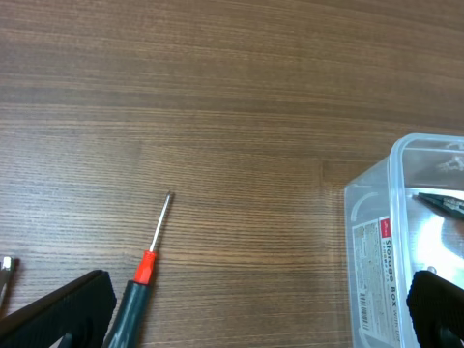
If this photo were printed on clear film and viewed from the back, would the black-and-red screwdriver at (126, 320) be on the right or left of the small metal wrench at (2, 270)?
Answer: left
Is the small metal wrench at (2, 270) less or more of a hazard to an arm working on the left side of the view than to one on the right?
Answer: more
